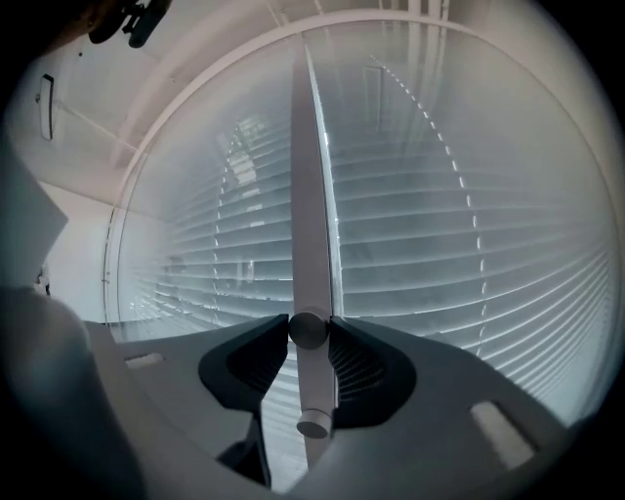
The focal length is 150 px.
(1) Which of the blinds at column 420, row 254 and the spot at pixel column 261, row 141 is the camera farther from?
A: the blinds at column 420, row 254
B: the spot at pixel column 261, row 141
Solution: B: the spot at pixel column 261, row 141
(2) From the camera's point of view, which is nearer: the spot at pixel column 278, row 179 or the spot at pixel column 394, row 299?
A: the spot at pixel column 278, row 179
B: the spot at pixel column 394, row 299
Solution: B: the spot at pixel column 394, row 299
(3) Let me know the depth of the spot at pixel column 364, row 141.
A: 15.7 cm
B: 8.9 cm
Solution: A: 15.7 cm
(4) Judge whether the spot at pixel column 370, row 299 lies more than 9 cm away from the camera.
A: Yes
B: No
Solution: A: Yes
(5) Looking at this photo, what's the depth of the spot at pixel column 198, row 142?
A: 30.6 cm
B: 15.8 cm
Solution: A: 30.6 cm
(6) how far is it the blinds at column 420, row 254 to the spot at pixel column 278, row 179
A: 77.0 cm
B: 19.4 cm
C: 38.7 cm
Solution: B: 19.4 cm
